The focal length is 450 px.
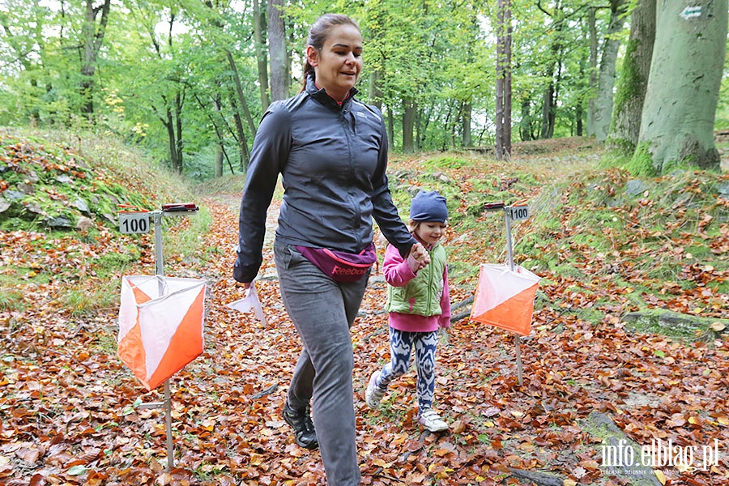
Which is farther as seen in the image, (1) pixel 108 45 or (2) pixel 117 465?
(1) pixel 108 45

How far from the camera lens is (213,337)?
522 cm

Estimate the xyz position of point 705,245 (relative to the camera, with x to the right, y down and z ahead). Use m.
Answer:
(3.74, 0.02, 4.93)

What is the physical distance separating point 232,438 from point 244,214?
182cm

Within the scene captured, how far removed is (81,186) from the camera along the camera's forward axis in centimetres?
744

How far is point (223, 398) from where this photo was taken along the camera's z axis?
3.88 m

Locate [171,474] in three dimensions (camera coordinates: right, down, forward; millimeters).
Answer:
(-1169, 1399, 2715)

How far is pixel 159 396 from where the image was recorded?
3.61m

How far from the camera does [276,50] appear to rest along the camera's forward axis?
1402 centimetres

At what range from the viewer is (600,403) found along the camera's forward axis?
3.33m

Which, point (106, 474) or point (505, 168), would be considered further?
point (505, 168)

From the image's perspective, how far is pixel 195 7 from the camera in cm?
1722

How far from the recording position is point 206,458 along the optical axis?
9.70 feet

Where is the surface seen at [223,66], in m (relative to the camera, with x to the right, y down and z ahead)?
(-6.97, -8.74, 22.27)

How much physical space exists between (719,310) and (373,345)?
11.1 feet

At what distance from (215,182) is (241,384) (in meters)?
23.7

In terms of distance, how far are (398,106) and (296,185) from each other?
1942cm

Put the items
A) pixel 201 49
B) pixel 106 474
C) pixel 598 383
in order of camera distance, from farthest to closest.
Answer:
pixel 201 49 > pixel 598 383 > pixel 106 474

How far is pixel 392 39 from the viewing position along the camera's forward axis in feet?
52.2

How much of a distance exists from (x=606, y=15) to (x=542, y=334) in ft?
71.2

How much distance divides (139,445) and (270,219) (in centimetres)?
941

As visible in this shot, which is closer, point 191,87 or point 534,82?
point 534,82

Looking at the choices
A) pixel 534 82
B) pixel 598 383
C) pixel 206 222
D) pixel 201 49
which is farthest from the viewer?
pixel 201 49
